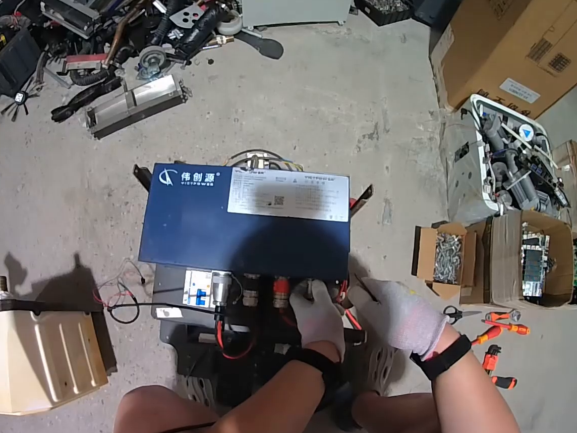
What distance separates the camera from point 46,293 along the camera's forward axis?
738mm

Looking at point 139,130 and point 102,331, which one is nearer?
point 102,331

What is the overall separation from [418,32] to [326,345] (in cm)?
130.6

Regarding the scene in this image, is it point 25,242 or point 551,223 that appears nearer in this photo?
point 551,223

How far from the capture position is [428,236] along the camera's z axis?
2.764 feet

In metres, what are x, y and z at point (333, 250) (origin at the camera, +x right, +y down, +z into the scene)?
(0.075, 0.056, 0.510)

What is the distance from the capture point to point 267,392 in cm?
34.9

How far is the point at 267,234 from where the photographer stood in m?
0.50

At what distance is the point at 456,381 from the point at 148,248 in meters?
0.49

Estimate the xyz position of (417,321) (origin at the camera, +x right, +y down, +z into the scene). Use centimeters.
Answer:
(15.2, 12.0, 32.4)

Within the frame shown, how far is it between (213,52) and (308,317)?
986 mm

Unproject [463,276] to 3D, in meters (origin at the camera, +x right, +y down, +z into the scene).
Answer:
(0.542, 0.180, 0.831)

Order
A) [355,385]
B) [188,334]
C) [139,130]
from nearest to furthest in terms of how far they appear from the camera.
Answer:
[188,334] → [355,385] → [139,130]

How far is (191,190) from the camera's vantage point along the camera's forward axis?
503 millimetres

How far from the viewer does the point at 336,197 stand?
519 mm

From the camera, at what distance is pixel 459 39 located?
803mm

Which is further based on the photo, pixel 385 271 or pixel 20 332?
pixel 385 271

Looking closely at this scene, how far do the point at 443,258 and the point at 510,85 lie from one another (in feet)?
1.93

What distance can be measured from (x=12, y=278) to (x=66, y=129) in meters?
0.59

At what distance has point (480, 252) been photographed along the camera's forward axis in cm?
77.0

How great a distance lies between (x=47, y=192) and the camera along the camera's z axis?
0.84 m

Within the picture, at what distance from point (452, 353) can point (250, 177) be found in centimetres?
40.3

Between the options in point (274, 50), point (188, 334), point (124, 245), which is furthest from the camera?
point (274, 50)
